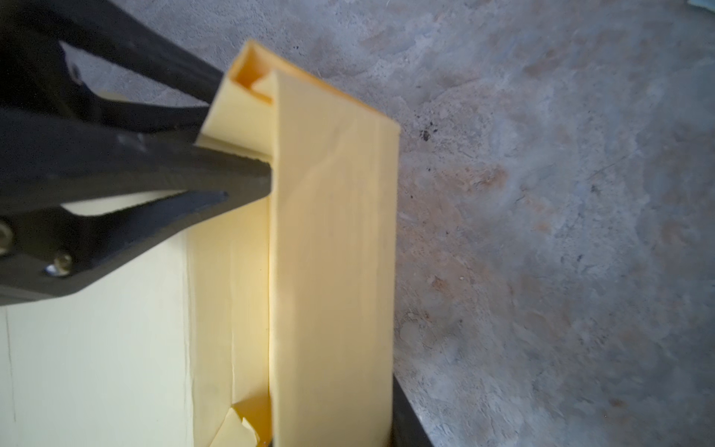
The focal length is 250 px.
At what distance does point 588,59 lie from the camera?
132 millimetres

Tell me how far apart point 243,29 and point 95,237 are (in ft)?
0.650

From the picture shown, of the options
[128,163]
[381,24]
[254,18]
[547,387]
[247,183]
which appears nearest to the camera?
[128,163]

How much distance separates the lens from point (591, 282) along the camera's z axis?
12.6cm

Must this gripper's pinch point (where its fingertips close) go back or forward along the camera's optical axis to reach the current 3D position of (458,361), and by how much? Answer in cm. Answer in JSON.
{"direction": "forward", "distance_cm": 4.7}

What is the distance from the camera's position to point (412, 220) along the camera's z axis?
0.504 ft

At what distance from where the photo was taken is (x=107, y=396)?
14.0 cm

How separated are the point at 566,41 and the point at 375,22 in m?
0.110

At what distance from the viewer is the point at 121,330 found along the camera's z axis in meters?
0.133

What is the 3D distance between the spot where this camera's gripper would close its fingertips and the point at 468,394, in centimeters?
8.8

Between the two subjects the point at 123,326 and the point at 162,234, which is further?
the point at 123,326

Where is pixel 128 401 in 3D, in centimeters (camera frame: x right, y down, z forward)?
(-11.7, 8.1, 13.6)

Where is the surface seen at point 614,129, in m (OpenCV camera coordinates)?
(0.137, -0.053, 0.127)

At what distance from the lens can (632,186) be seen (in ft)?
0.407

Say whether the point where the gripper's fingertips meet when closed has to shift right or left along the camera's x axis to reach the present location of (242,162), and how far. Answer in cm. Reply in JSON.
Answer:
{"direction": "left", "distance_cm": 2.8}

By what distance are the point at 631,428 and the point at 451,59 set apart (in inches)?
7.94

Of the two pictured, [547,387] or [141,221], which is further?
[547,387]

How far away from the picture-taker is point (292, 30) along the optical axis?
0.187m

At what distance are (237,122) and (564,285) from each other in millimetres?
164

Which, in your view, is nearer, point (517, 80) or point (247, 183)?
point (247, 183)

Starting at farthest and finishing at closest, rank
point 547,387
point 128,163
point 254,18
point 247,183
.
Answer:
point 254,18 → point 547,387 → point 247,183 → point 128,163

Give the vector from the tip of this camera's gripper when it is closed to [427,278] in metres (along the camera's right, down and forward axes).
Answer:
(0.051, -0.029, 0.055)

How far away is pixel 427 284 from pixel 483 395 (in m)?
0.062

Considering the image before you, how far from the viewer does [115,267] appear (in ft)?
0.265

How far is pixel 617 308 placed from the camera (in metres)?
0.123

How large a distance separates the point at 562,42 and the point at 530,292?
128mm

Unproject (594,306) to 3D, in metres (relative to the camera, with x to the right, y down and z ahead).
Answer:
(0.126, 0.031, 0.125)
